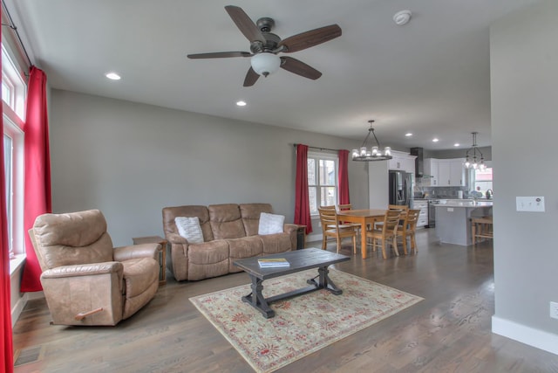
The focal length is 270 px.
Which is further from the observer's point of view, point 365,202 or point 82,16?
point 365,202

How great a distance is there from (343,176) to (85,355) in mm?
5881

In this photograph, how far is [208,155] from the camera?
4961 millimetres

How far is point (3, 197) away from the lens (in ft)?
4.88

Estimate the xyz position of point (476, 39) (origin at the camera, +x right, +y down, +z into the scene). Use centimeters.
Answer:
(185, -137, 256)

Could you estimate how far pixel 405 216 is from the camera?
497 cm

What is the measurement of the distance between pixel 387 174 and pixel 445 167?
2.80 m

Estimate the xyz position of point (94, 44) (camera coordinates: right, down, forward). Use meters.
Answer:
(-1.76, -1.36, 2.61)

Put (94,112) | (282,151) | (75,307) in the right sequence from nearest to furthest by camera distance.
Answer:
1. (75,307)
2. (94,112)
3. (282,151)

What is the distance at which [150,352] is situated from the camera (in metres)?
2.09

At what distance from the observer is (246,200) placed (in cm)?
539

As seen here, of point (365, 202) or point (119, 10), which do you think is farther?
point (365, 202)

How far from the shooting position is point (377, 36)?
2480mm

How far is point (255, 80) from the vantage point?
2684mm

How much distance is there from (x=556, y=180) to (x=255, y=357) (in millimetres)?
2537

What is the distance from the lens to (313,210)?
6516 millimetres

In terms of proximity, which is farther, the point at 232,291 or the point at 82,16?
the point at 232,291

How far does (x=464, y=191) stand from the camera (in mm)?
9125

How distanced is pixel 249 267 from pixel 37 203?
2.33 metres

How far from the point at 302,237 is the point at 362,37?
3298mm

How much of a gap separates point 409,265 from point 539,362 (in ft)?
7.84

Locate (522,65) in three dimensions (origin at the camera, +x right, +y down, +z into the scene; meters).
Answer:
(1.90, -0.94, 2.14)

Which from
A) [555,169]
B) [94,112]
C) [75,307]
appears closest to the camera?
[555,169]
